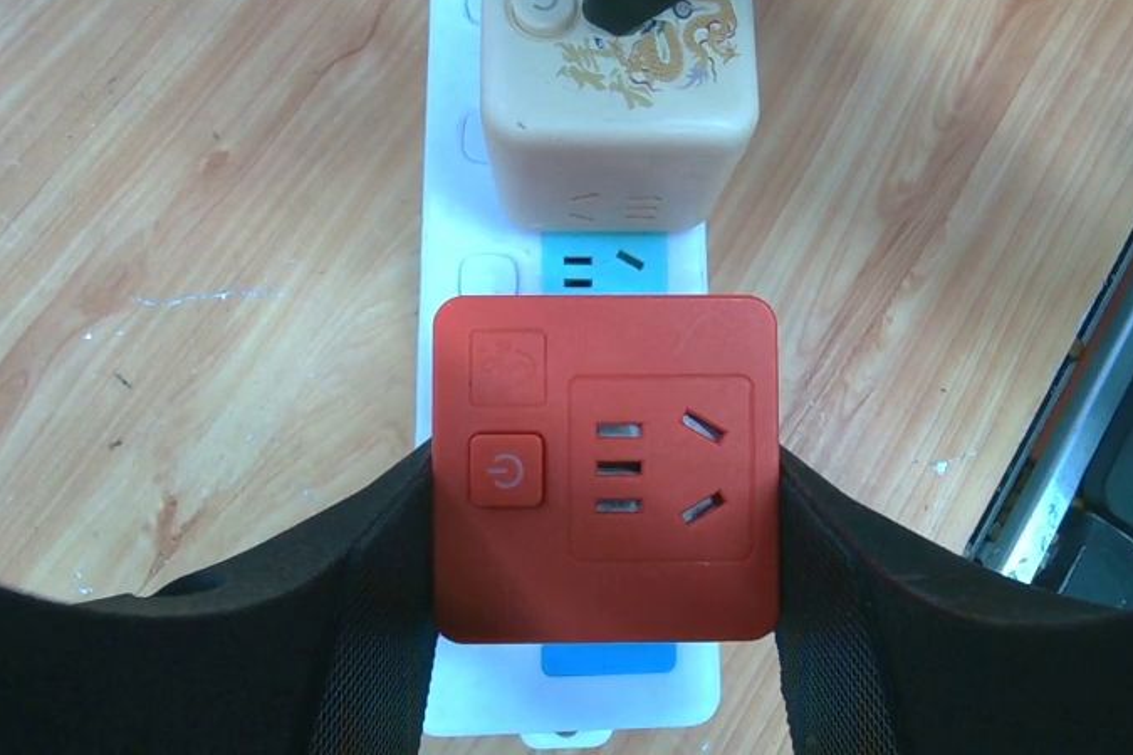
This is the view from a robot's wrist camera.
Operator: If the picture were mirrored top-to-bottom, would the long white power strip then sit nearer the top edge than the red plug?
Robot: yes
Operator: Trimming the picture strip by strip from its bottom, does the white square adapter survive longer than the red plug?
Robot: yes
